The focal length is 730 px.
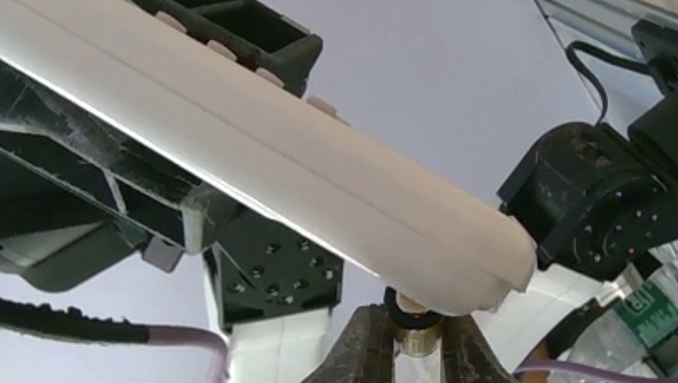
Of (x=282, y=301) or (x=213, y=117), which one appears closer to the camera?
(x=213, y=117)

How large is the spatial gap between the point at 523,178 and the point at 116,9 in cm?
34.6

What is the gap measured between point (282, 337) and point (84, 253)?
3.83 inches

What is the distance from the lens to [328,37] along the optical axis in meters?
0.666

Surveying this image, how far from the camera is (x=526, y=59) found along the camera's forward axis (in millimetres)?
712

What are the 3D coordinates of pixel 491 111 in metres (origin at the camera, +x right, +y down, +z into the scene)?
(0.157, -0.082, 0.730)

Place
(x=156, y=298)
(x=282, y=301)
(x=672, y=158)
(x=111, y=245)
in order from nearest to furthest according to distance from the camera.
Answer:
(x=111, y=245) → (x=282, y=301) → (x=672, y=158) → (x=156, y=298)

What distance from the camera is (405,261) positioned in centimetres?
9.4

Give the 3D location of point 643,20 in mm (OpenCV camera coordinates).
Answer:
(209, -118, 476)

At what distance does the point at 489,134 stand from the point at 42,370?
1.678 ft

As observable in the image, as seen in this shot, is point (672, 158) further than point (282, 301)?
Yes

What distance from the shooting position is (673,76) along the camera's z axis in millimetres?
461

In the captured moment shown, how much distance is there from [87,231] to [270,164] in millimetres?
221

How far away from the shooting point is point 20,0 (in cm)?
11.0

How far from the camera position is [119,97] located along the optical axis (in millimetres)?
105

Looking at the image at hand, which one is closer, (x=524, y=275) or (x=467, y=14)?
(x=524, y=275)

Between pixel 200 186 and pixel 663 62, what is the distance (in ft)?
1.376

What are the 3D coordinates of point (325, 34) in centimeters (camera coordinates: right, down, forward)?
(-1.0, -14.2, 66.5)

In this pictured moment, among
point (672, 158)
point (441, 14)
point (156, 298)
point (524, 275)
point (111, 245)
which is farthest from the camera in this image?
point (156, 298)

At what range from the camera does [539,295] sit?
410 millimetres

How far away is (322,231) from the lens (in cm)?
9.7

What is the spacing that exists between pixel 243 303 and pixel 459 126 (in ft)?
1.467

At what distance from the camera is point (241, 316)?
1.106ft
